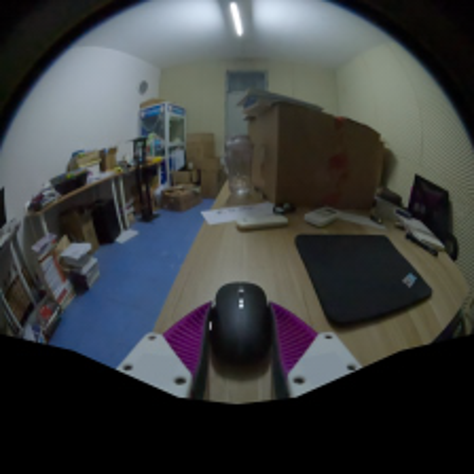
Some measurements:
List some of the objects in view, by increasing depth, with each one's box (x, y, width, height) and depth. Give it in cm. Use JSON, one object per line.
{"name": "black mouse pad", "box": [296, 235, 136, 89], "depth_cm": 23.0}
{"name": "white electronic device", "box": [237, 214, 51, 17], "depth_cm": 38.8}
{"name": "white electronic device", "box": [305, 207, 34, 19], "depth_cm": 42.5}
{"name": "white paper sheet", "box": [201, 201, 72, 23], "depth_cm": 45.4}
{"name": "large cardboard box", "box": [248, 104, 135, 105], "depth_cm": 45.8}
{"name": "white paper sheet", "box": [339, 212, 46, 19], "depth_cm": 47.0}
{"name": "black computer tower", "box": [93, 199, 28, 44], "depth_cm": 167.6}
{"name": "large cardboard box", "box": [161, 184, 40, 28], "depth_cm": 256.4}
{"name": "large cardboard box", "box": [186, 133, 30, 36], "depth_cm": 288.1}
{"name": "large cardboard box", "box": [201, 169, 25, 30], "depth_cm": 305.9}

